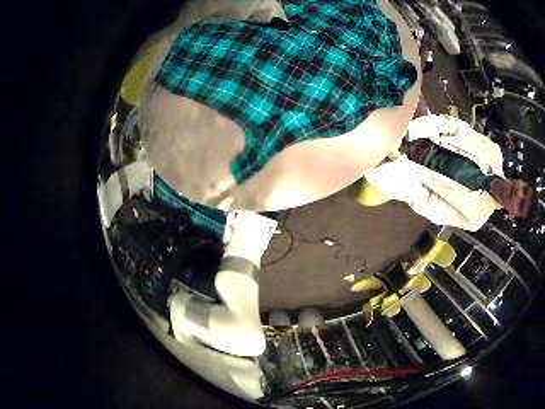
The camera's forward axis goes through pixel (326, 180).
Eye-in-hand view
I want to know how far the spot at pixel (x=310, y=227) is from the camera. Report lengths in metres. Answer in a sentence.
Its depth is about 1.24 m.
Quick one: depth of the spot at pixel (x=348, y=222) in metres? Tell me briefly.
About 1.35 m from the camera.
Work out how far the spot at pixel (x=285, y=142) is from the camera's viewpoint. Report lengths in metres. Answer in a sentence.
It's about 0.22 m away.
Depth reading at the spot at pixel (x=317, y=290) in metres? Tell me briefly.
1.70 m or so.
Estimate depth: the spot at pixel (x=247, y=196). Report lengths in metres. Tell me briefly.
Estimated at 0.25 m.
Estimate depth: the spot at pixel (x=401, y=249). Report lengths in metres. Answer in a sentence.
It's roughly 1.94 m from the lens.
Please report the distance between the lens and the spot at pixel (x=392, y=133). Report lengths in metres. Answer in a sentence.
I'd say 0.30 m.
